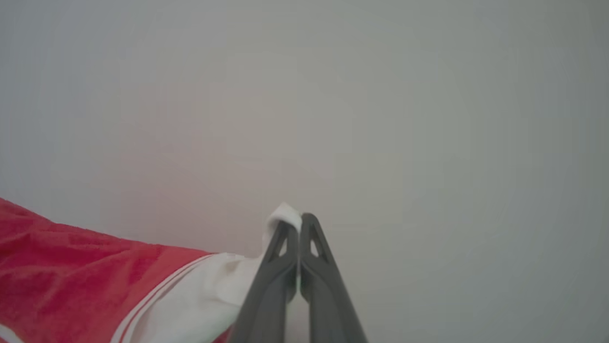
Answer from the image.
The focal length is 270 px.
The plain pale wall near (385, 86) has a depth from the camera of 9.9 inches.
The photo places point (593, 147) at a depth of 9.7 inches.
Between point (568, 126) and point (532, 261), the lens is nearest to point (568, 126).
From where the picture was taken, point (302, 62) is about 10.0 inches away.
